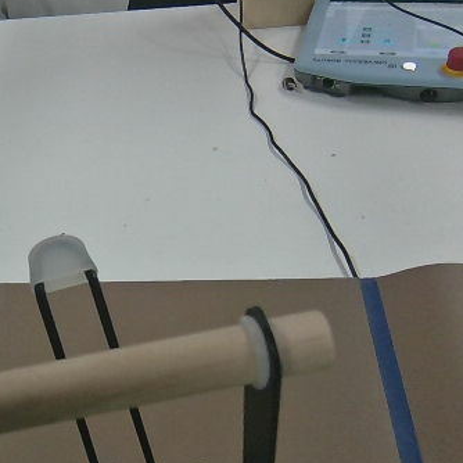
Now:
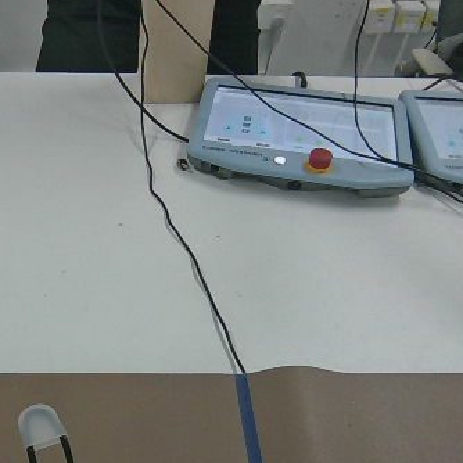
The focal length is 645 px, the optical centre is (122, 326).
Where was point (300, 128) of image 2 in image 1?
[434, 31]
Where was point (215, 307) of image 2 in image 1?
[331, 230]
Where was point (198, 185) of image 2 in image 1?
[309, 104]
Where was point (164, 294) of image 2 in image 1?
[266, 219]
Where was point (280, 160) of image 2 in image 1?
[410, 65]
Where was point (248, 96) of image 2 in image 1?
[367, 7]
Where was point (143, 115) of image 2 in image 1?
[242, 37]
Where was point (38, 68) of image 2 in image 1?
[128, 8]
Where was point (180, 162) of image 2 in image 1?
[287, 82]
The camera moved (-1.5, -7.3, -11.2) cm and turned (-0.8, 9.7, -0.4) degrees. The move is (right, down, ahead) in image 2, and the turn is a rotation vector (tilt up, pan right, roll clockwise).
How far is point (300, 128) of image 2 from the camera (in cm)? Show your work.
Match in image 1: (434, 31)
Lens distortion: small
Corrected for the turn = (434, 31) rotated by (0.8, -9.7, 0.4) degrees = (312, 41)
Parallax in y = 41 - 128 = -87 px
Pixels from centre = 41 - 326 = -285 px
Depth = (focal length * move down - pixels from centre * move ahead) / parallax = (645 * (-7.3) - (-285) * (-11.2)) / (-87) = (-4708.5 - 3192) / (-87) = -7900.5 / (-87) = 90.8 cm
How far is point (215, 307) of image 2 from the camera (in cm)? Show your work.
Match in image 1: (331, 230)
Lens distortion: small
Corrected for the turn = (331, 230) rotated by (0.8, -9.7, 0.4) degrees = (217, 226)
Parallax in y = 226 - 307 = -81 px
Pixels from centre = 226 - 326 = -100 px
Depth = (focal length * move down - pixels from centre * move ahead) / parallax = (645 * (-7.3) - (-100) * (-11.2)) / (-81) = (-4708.5 - 1120) / (-81) = -5828.5 / (-81) = 72.0 cm
